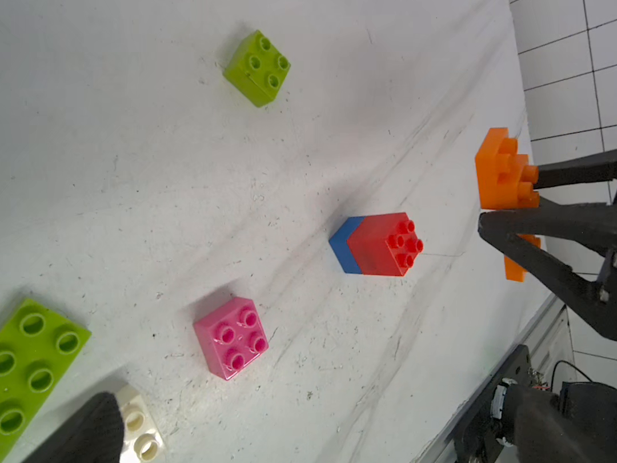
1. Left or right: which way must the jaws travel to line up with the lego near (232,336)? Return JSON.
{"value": "left"}
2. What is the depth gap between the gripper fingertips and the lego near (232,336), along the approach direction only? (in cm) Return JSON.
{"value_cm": 10}
